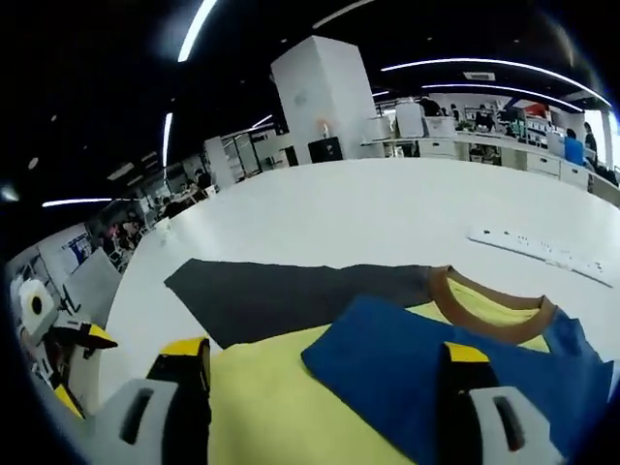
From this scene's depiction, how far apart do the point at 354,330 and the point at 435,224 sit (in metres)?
0.22

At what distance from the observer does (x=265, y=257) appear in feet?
1.03

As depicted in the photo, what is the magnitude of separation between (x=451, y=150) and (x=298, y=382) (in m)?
2.13

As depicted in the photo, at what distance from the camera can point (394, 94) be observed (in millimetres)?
4475

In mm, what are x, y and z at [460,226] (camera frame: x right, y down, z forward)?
(212, -33, 257)

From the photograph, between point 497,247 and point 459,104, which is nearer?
point 497,247

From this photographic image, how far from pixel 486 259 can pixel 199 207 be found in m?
1.24

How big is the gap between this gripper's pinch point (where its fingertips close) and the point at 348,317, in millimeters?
47

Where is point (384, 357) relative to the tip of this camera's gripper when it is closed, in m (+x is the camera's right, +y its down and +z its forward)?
(0.035, 0.026, 0.002)

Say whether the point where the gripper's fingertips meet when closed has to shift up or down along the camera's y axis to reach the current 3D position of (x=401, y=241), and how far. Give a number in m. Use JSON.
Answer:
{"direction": "up", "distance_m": 0.064}

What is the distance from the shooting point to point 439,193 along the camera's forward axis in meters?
0.38

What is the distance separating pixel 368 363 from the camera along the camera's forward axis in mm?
129

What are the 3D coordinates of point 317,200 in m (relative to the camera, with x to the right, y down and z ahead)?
(-0.009, -0.122, 0.511)

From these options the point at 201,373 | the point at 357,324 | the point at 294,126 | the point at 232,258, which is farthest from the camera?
the point at 294,126

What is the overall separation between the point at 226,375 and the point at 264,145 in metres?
6.05

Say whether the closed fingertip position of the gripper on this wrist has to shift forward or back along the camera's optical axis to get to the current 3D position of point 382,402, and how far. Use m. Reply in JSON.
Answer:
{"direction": "back", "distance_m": 0.026}

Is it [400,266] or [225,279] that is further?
[225,279]

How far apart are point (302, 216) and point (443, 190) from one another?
324 mm

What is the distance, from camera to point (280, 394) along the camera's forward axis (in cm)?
12.2

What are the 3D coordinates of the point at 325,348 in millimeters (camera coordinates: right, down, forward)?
(3, 80, 149)

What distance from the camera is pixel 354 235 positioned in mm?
305

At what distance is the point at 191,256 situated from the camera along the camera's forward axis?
1.319 ft

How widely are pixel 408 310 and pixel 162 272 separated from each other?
49.5 centimetres

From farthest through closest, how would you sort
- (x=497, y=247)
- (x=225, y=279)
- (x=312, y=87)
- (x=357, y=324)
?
1. (x=312, y=87)
2. (x=225, y=279)
3. (x=497, y=247)
4. (x=357, y=324)

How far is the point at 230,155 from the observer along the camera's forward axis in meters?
5.21

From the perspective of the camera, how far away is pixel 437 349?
12.1cm

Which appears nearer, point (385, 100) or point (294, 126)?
point (294, 126)
